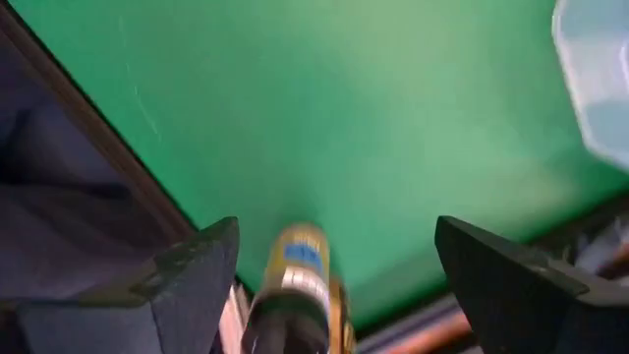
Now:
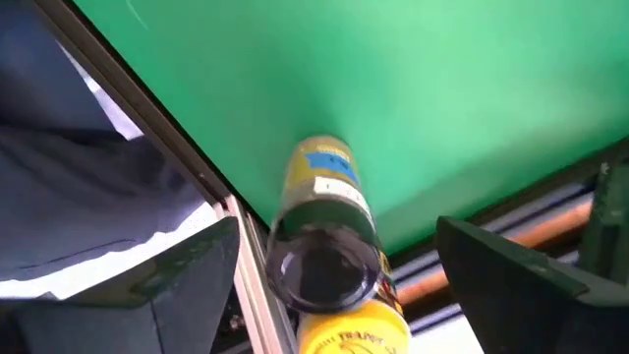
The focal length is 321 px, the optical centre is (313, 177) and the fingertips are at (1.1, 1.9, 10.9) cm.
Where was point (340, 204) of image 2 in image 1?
[301, 298]
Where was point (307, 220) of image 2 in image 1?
[273, 312]
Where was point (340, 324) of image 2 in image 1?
out of view
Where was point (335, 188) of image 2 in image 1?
[299, 278]
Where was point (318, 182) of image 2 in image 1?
[287, 274]
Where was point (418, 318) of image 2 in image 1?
out of view
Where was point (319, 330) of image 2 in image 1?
out of view
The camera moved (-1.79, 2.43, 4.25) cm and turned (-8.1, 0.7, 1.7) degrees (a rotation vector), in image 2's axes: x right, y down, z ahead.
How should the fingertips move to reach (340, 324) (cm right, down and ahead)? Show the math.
In image 1: out of view, so can't triangulate
Depth by eye ~ 12.8 cm
Right of the camera = (x - centre x) * depth / focal length = (340 - 313) * 12.8 / 321 = 1.1 cm
Down from the camera = (y - centre y) * depth / focal length = (324 - 177) * 12.8 / 321 = 5.9 cm
From the fingertips = (right, down, depth) - fingertips = (1.1, 5.9, 12.8) - (1.1, 1.9, 10.9) = (0.0, 4.0, 1.9) cm
Between the fingers? no
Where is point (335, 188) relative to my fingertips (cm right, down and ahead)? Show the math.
In image 1: (299, 278)
Lens distortion: small
Corrected for the turn = (299, 278) rotated by (8.1, -0.7, -1.7) degrees = (298, 230)
Shift in y = 230 - 188 = 42 px
Pixels from centre = 230 - 177 = 53 px
Depth = (focal length * move down - pixels from centre * move ahead) / shift = (321 * 2.43 - 53 * 4.25) / 42 = (780.03 - 225.25) / 42 = 554.78 / 42 = 13.2 cm
Right of the camera = (x - centre x) * depth / focal length = (335 - 313) * 13.2 / 321 = 0.9 cm
Down from the camera = (y - centre y) * depth / focal length = (188 - 177) * 13.2 / 321 = 0.5 cm
From the fingertips = (right, down, depth) - fingertips = (0.9, 0.5, 13.2) - (1.1, 1.9, 10.9) = (-0.2, -1.4, 2.3) cm
Between the fingers? no
